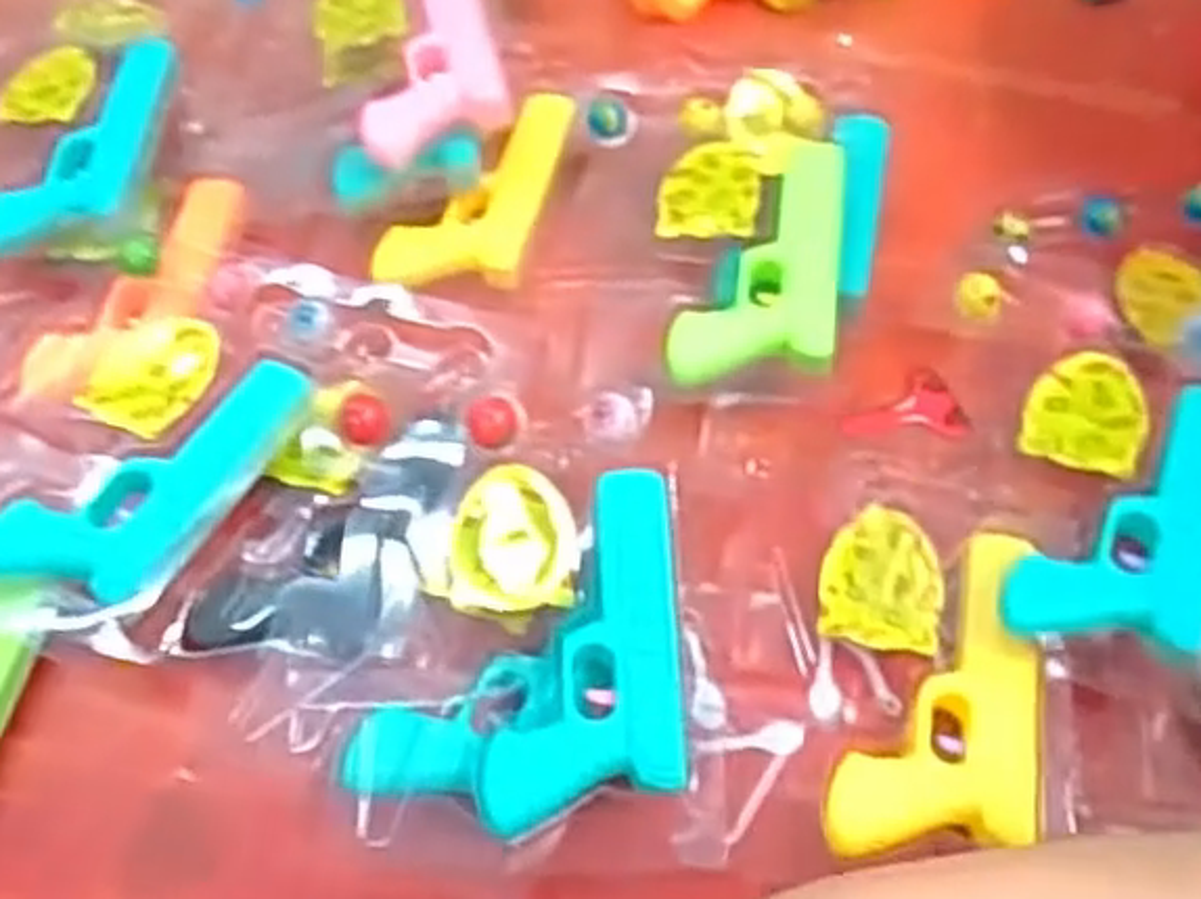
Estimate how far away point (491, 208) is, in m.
0.54
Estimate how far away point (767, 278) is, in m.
0.49
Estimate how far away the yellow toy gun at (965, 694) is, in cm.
40.1
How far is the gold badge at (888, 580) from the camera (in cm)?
42.1
